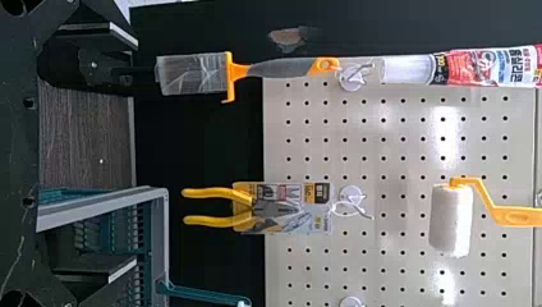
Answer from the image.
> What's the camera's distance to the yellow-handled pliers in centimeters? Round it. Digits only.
38
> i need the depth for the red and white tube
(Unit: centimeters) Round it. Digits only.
31
